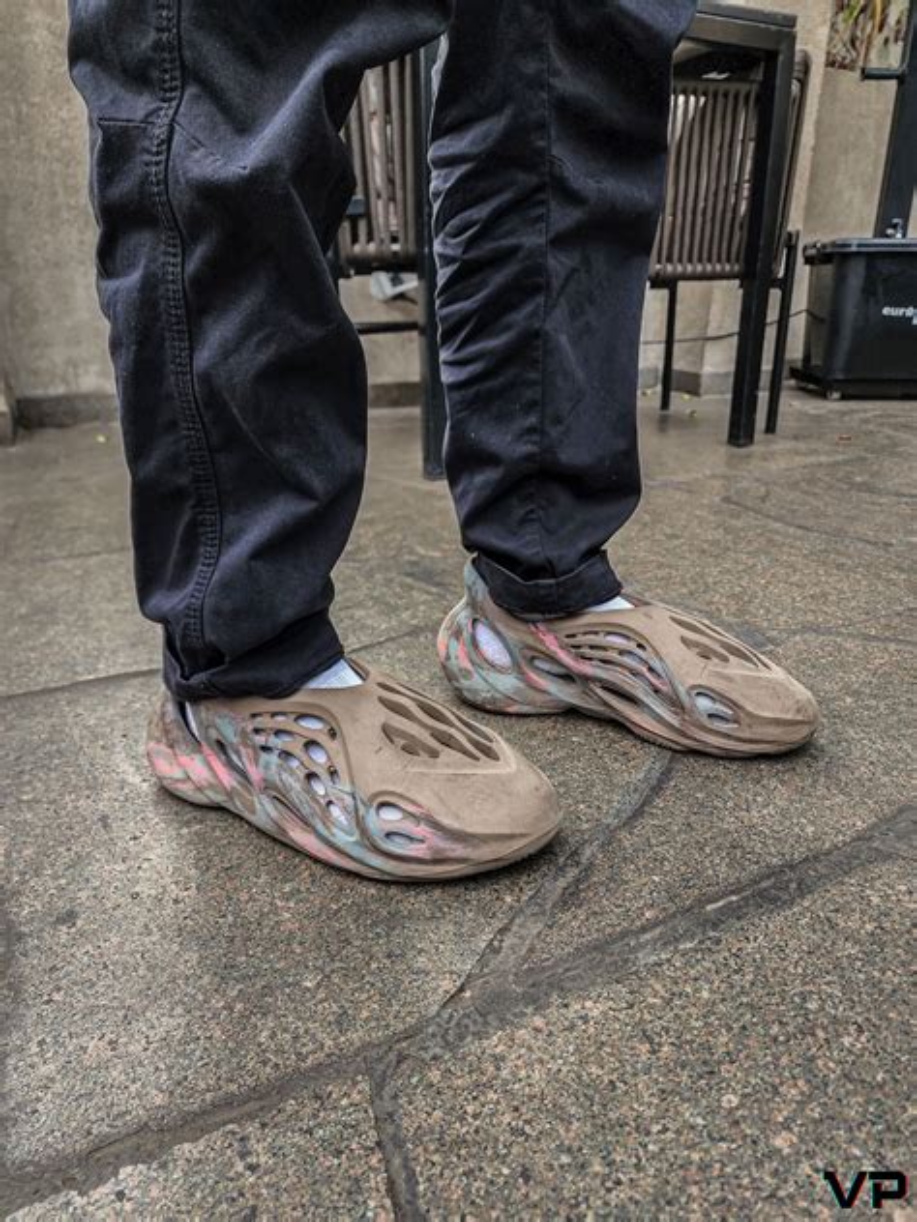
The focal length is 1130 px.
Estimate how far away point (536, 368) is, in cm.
85.2
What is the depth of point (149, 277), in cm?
67.3
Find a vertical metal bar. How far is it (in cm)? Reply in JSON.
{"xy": [761, 234], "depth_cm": 176.2}
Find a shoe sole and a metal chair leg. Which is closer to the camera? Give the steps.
Shoe sole: pixel (279, 818), depth ≈ 76.3 cm
Metal chair leg: pixel (782, 329), depth ≈ 194.8 cm
Depths: 76.3 < 194.8
Closer: shoe sole
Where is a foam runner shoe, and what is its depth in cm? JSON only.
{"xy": [360, 780], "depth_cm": 74.2}
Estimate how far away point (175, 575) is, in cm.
73.7
